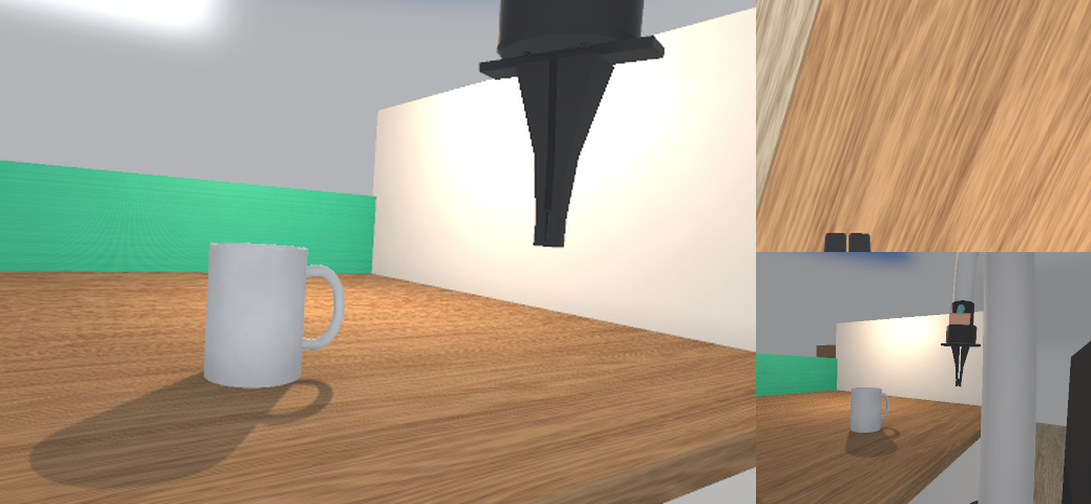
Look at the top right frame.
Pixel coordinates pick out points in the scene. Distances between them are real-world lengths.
Query: Can you estimate how far the spot at [768, 241] is from the spot at [1045, 155]?
Result: approximately 7.0 inches
Query: In three-dimensional space, how far apart are the spot at [823, 158] and the spot at [1005, 249]?
Result: approximately 5.2 inches
Query: Quick one: depth of the spot at [768, 241]?
Result: approximately 11.9 inches
Query: So how far away from us is the spot at [823, 158] in this picture?
Result: approximately 11.4 inches
